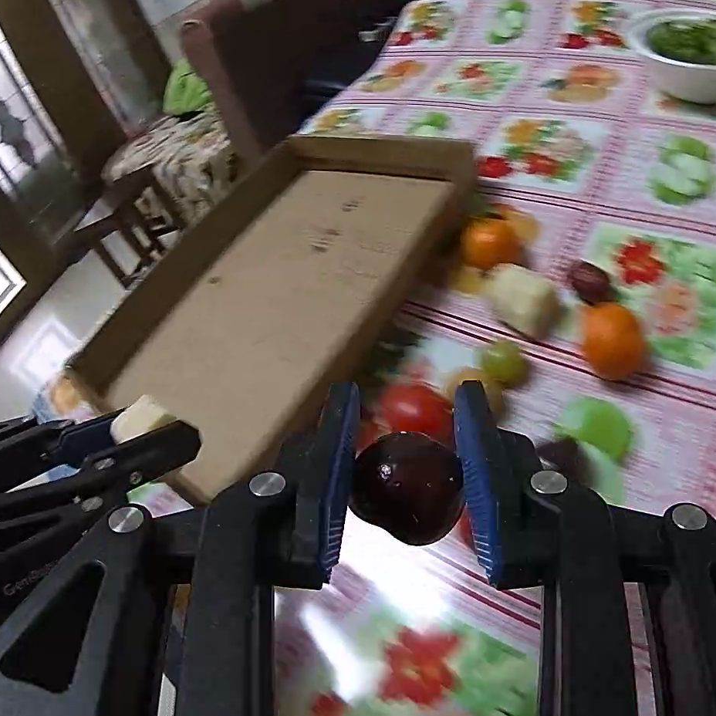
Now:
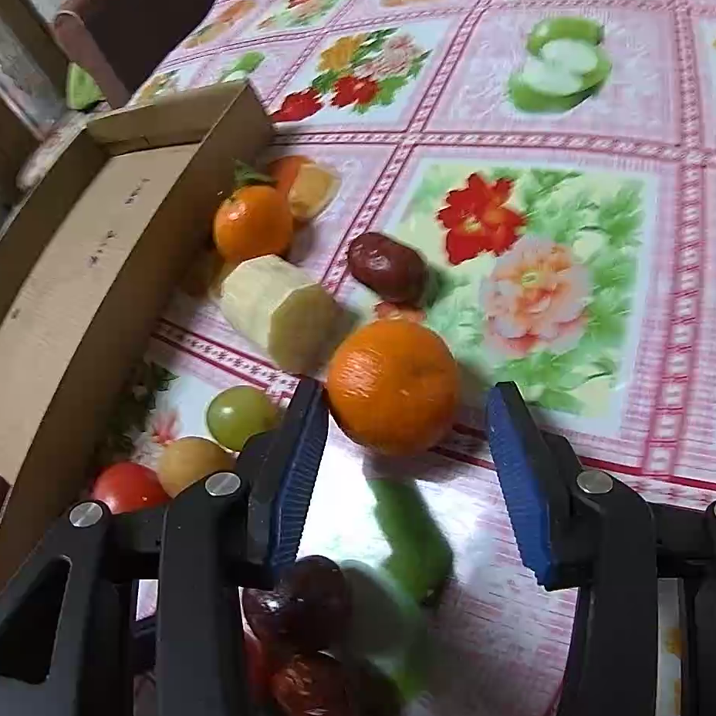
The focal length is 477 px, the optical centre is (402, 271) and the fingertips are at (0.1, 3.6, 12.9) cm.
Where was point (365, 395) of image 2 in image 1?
[605, 340]
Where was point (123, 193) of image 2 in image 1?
[334, 202]
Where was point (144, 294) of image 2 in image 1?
[406, 279]
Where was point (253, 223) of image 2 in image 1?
[499, 244]
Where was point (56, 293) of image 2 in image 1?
[271, 268]
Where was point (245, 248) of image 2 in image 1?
[494, 259]
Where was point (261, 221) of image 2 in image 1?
[505, 243]
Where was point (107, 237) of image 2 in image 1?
[329, 233]
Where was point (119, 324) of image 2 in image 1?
[388, 297]
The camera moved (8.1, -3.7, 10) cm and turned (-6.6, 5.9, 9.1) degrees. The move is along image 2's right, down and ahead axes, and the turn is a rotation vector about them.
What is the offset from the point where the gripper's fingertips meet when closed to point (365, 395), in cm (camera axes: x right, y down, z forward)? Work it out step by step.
Same point in image 1: (605, 340)
Lens distortion: too large to triangulate
Depth by eye: about 11.1 cm
Right of the camera = (x - centre x) * depth / focal length = (365 - 402) * 11.1 / 477 = -0.9 cm
Down from the camera = (y - centre y) * depth / focal length = (395 - 271) * 11.1 / 477 = 2.9 cm
Offset = (right, down, depth) - fingertips = (-0.9, 2.9, 11.1) - (0.1, 3.6, 12.9) = (-1.0, -0.7, -1.8) cm
Would the fingertips close on that exact spot? maybe
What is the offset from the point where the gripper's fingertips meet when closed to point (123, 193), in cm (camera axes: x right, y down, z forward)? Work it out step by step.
Same point in image 1: (334, 202)
Lens distortion: too large to triangulate
Depth by eye: about 28.2 cm
Right of the camera: about -19.1 cm
Down from the camera: about -5.3 cm
Offset = (right, down, depth) - fingertips = (-19.1, -5.3, 28.2) - (0.1, 3.6, 12.9) = (-19.2, -8.9, 15.3) cm
Would the fingertips close on that exact spot? no
